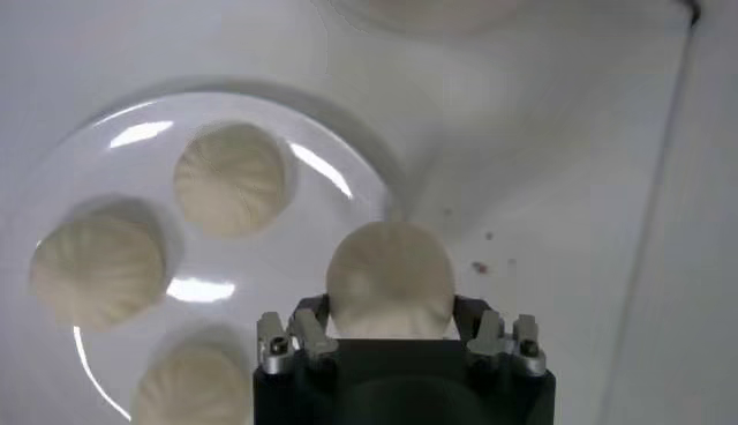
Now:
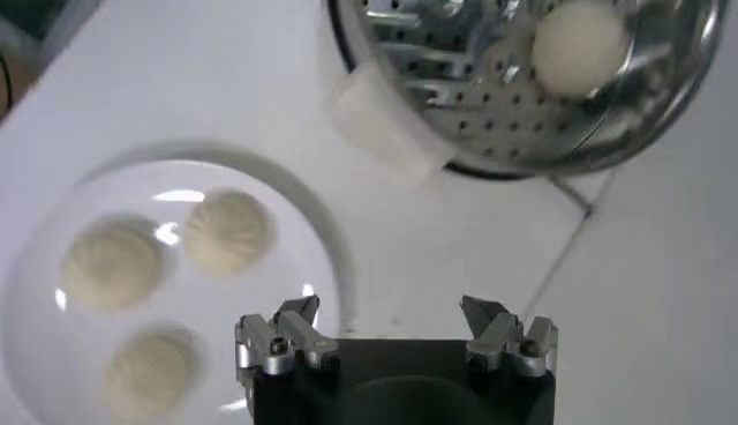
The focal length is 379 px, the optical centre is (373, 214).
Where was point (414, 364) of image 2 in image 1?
on the gripper
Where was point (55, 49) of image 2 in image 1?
out of view
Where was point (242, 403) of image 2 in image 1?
hidden
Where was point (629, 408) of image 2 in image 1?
out of view
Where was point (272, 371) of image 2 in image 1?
on the gripper
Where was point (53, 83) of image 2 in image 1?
out of view
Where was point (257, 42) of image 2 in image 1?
out of view
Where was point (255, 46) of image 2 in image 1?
out of view
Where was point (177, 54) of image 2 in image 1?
out of view
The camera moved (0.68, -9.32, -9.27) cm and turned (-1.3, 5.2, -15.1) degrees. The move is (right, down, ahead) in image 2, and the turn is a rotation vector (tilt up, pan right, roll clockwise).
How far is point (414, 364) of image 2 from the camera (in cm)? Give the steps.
In image 1: it moves with the camera, so can't triangulate
Depth ≈ 14.9 cm
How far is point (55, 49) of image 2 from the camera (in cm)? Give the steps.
In image 1: out of view, so can't triangulate
Depth ≈ 37.8 cm
